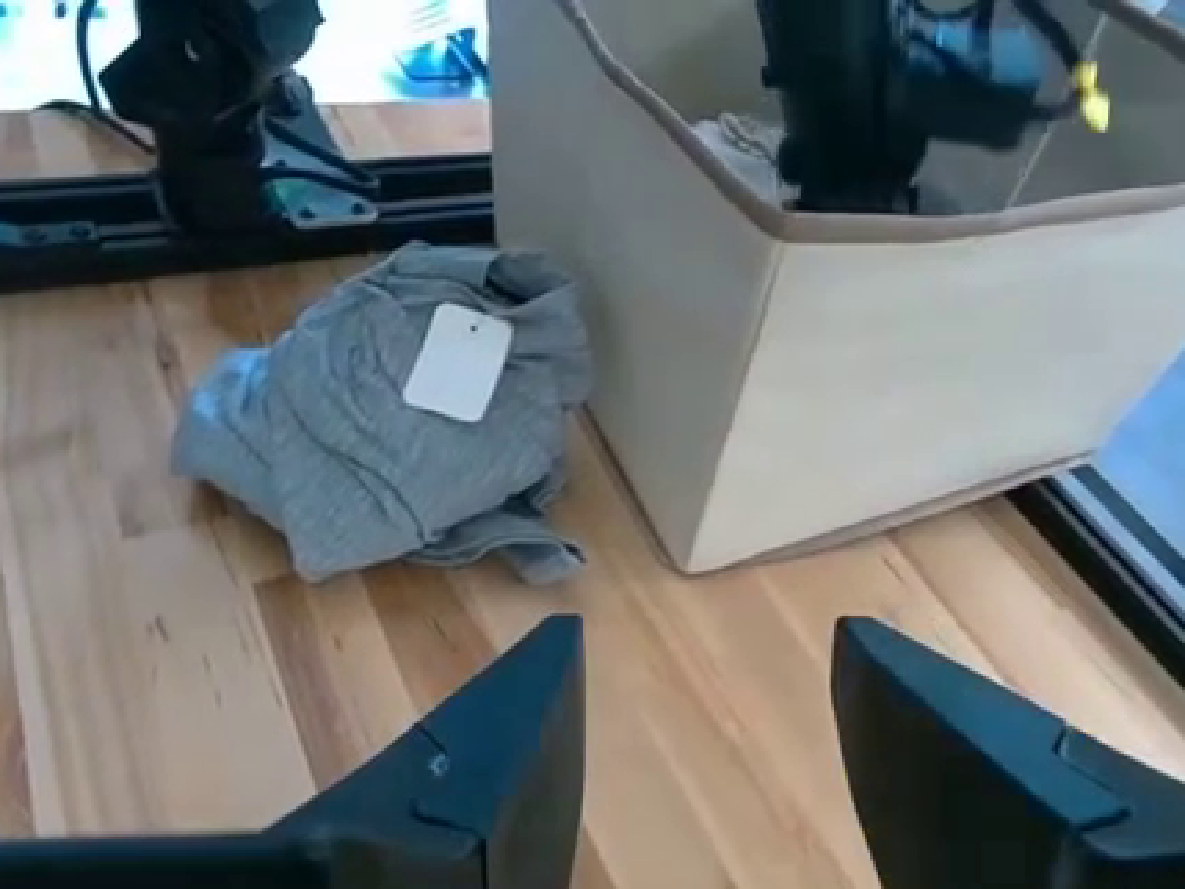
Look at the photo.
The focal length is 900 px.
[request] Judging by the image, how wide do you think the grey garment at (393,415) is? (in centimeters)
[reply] 16.8
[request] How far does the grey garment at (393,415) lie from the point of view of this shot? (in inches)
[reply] 14.6
